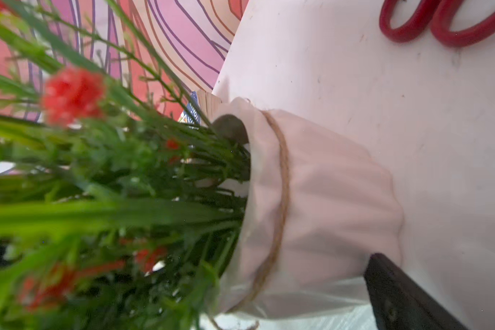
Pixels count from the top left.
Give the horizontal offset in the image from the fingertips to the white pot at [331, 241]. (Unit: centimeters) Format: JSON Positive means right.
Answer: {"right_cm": 3.0}
